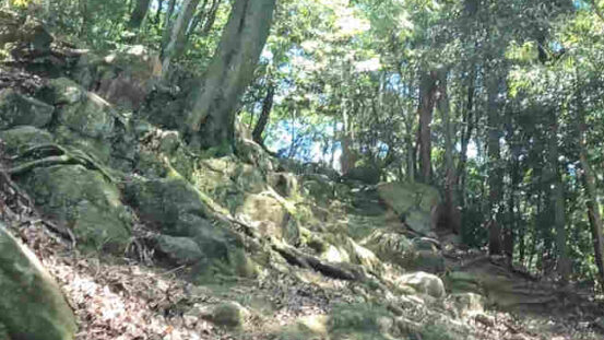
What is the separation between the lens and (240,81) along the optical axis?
13553 mm

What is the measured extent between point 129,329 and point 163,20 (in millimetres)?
20445

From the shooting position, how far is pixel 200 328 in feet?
20.4

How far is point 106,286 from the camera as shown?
20.3ft

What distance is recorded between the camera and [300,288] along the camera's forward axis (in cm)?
911

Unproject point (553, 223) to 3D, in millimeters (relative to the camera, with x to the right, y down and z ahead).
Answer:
(7880, 1680, 19292)

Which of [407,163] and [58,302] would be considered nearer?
[58,302]

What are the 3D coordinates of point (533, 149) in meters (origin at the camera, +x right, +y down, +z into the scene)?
(6.32, -0.56, 16.86)

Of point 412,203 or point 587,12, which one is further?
point 412,203

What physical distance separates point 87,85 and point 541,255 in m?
14.6

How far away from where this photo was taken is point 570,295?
16291 millimetres

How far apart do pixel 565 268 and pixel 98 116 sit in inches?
530

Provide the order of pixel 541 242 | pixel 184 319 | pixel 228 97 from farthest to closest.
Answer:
pixel 541 242, pixel 228 97, pixel 184 319

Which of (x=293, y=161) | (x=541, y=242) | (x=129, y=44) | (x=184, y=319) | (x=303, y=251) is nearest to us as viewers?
(x=184, y=319)

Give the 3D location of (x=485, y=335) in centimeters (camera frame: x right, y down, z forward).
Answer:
(351, 315, 1177)

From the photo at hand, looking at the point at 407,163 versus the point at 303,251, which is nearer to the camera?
the point at 303,251

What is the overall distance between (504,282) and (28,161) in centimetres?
1296

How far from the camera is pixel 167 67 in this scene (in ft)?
54.0

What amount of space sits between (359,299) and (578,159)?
27.4 ft

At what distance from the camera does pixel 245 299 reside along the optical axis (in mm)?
7639

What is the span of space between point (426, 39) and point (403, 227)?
5.88 m

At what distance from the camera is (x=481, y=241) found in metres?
20.8

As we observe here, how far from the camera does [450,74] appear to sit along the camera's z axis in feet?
68.4
